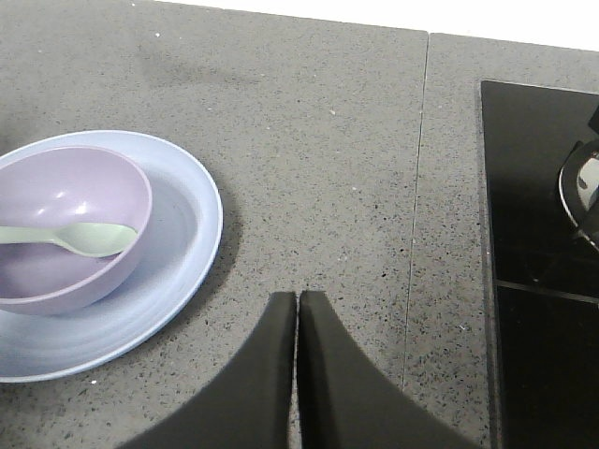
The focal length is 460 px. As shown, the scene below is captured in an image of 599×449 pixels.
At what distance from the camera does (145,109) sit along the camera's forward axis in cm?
47.8

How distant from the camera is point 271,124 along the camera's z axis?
0.458 meters

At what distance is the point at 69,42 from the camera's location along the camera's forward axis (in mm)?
582

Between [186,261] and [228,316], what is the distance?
0.051 meters

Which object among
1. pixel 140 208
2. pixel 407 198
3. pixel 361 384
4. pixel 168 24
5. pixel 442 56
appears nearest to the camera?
pixel 361 384

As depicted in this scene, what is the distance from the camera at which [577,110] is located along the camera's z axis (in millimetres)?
475

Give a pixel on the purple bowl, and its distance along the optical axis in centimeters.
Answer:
[56,271], 32.7 centimeters

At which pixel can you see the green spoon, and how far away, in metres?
[85, 238], 0.342 metres

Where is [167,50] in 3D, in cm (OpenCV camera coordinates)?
(-16.0, -19.1, 56.2)

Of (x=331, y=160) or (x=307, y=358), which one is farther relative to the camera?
(x=331, y=160)

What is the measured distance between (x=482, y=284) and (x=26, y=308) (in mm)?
300

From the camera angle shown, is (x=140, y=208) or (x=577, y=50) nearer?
(x=140, y=208)

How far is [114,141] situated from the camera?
408 millimetres

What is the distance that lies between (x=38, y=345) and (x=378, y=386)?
0.277 m

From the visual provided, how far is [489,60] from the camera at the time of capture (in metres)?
0.542

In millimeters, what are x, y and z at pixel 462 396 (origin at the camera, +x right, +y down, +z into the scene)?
(100, 115, 285)

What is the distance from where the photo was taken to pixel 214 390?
0.241 feet

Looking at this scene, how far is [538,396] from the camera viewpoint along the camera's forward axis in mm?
284

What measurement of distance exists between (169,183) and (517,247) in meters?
0.280

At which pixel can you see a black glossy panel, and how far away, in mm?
(533,235), 367 mm

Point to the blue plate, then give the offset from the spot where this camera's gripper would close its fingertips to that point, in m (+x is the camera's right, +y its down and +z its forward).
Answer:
[188,235], offset (-0.084, -0.010, 0.229)
